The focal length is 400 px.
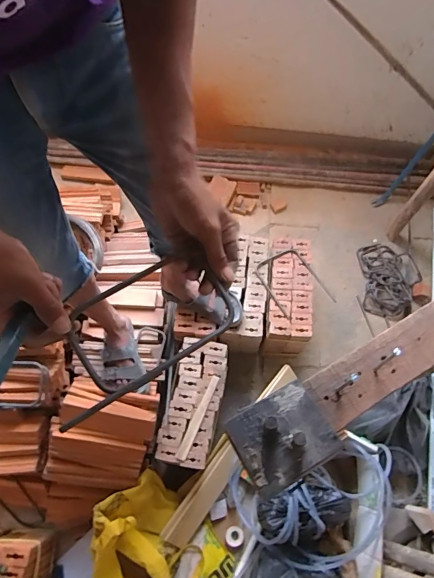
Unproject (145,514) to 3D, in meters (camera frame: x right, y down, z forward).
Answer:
(-0.192, 0.615, 1.072)

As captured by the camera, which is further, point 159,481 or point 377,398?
point 159,481

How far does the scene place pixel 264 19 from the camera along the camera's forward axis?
4.173 feet

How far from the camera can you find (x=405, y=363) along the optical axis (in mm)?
415

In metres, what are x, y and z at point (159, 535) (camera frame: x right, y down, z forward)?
(-0.154, 0.662, 1.054)

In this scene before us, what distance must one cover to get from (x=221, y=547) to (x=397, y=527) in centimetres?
49.3

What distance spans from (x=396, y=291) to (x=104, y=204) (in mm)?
1107

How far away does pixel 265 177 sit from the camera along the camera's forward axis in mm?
1683

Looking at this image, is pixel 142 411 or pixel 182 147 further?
pixel 142 411

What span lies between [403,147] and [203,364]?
1.262 meters

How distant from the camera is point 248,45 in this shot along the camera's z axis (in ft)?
4.452

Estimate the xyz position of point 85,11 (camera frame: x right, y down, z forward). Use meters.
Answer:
(-0.145, -0.306, 0.448)

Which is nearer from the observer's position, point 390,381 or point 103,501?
point 390,381

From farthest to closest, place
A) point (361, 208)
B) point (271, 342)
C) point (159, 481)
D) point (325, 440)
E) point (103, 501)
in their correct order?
point (361, 208)
point (271, 342)
point (159, 481)
point (103, 501)
point (325, 440)

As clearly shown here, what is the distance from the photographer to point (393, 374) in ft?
1.357

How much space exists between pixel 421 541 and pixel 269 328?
70.3cm

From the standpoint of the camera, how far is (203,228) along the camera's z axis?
1.324 feet

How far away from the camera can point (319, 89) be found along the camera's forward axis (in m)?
1.526

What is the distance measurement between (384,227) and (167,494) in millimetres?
1274

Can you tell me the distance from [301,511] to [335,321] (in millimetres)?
682

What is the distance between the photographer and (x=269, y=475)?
364mm

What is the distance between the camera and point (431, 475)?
1.189 meters

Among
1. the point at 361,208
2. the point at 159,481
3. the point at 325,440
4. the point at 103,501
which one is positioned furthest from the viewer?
the point at 361,208
